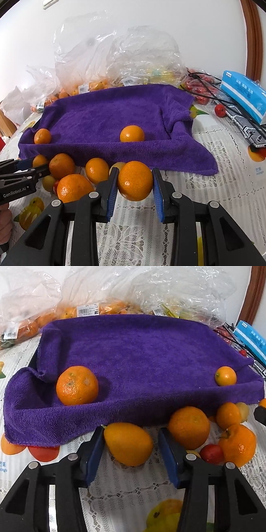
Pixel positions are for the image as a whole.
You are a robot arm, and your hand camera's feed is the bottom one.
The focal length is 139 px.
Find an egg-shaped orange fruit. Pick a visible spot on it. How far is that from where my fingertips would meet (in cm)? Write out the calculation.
Where the fingertips would meet: pixel (131, 431), depth ≈ 13.1 cm
Egg-shaped orange fruit: pixel (128, 443), depth ≈ 9.6 cm
Ahead = object depth - fingertip depth = 9.6 - 13.1 = -3.5 cm
Right of the fingertips ≈ -0.2 cm
Down from the fingertips ≈ 0.0 cm
Straight-line distance = √(ahead² + right² + down²) = √((-3.5)² + (-0.2)² + 0.0²) = 3.5 cm
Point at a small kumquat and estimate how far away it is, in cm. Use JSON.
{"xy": [225, 375], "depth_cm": 15.9}
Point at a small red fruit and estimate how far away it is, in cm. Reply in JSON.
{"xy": [212, 453], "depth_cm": 9.8}
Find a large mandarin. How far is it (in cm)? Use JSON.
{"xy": [77, 385], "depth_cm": 11.4}
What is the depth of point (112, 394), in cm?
15.0
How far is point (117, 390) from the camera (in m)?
0.15
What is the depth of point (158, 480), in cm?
10.0
